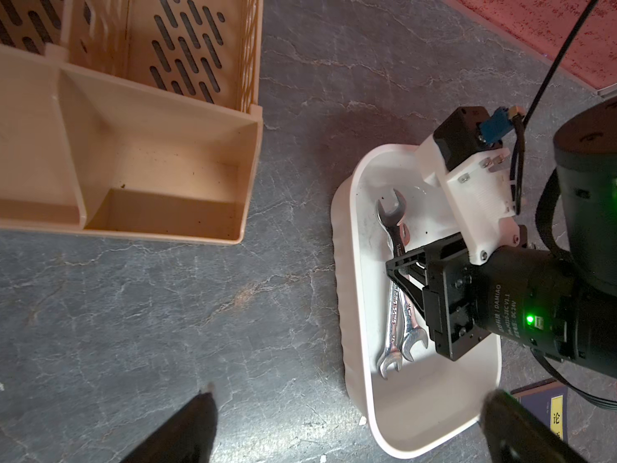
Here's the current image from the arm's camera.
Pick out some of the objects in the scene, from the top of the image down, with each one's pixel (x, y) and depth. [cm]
- silver metal wrench: [391, 221]; 29.1 cm
- white plastic tray: [433, 398]; 29.6 cm
- dark blue book: [547, 400]; 42.8 cm

